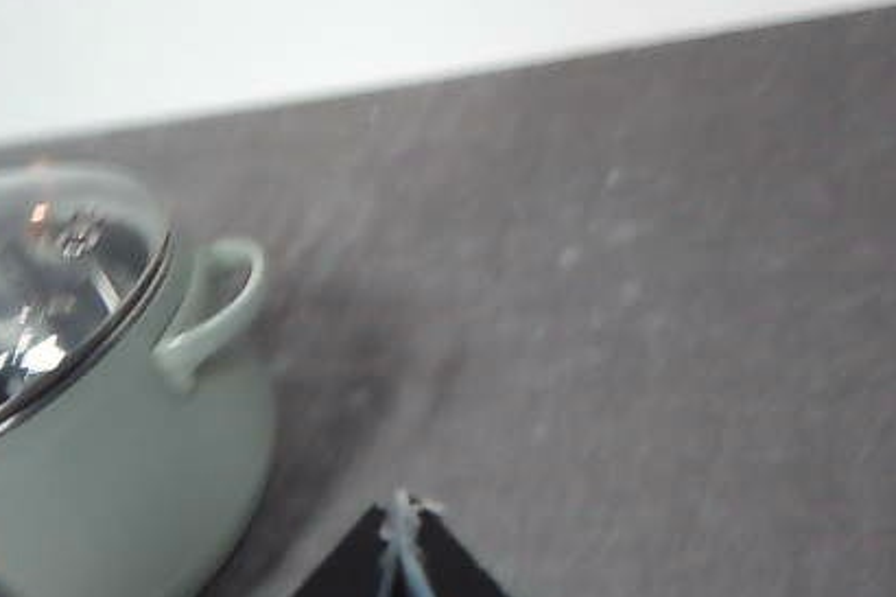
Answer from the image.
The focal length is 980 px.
Depth-wise, along the approach, the pot @ 66,495 lies in front of the fingers by 189mm.
Measured left/right from the fingertips, the pot @ 66,495 sits 120mm to the left.
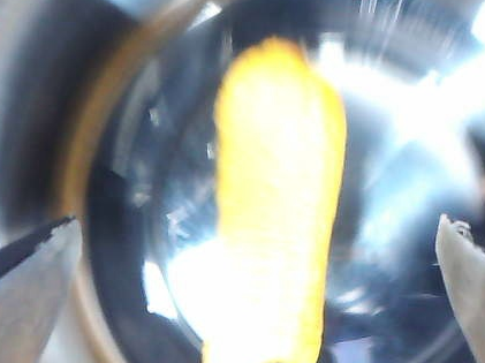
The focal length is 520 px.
Depth-wise, along the approach, the corn @ 278,214 lies in front of the fingers by 33mm.
Measured left/right from the fingertips, the corn @ 278,214 sits 3mm to the right.
